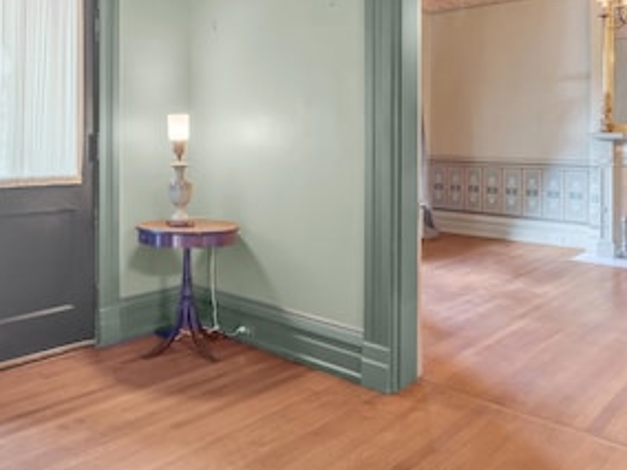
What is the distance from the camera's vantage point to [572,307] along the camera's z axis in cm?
517

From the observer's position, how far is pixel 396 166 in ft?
10.4

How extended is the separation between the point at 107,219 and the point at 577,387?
2710 millimetres

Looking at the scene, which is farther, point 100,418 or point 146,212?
point 146,212

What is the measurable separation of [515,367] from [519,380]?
190mm

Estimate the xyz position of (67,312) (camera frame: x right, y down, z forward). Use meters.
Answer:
(-1.47, 0.46, 3.45)

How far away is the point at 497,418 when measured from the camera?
318cm

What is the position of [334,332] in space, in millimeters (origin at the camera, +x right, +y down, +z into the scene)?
(73, 505, 3500)

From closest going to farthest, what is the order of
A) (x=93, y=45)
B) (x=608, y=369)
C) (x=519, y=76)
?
(x=93, y=45) → (x=608, y=369) → (x=519, y=76)

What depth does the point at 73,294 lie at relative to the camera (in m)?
3.48

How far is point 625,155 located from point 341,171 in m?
4.91

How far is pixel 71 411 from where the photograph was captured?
279 centimetres

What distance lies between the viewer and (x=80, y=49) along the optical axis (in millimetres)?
3267

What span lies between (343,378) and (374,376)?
0.20m

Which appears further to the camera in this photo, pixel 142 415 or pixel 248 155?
pixel 248 155

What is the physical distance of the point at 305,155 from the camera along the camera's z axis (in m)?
3.50

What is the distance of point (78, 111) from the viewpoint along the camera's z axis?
10.9ft

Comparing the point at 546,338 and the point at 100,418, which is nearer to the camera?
the point at 100,418

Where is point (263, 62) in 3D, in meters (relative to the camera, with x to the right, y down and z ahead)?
(-0.31, -1.05, 3.57)

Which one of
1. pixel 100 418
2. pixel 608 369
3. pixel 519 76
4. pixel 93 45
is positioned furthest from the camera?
pixel 519 76

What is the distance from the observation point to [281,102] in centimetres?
354

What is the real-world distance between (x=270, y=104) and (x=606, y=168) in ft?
16.0

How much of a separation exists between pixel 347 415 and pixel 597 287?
142 inches
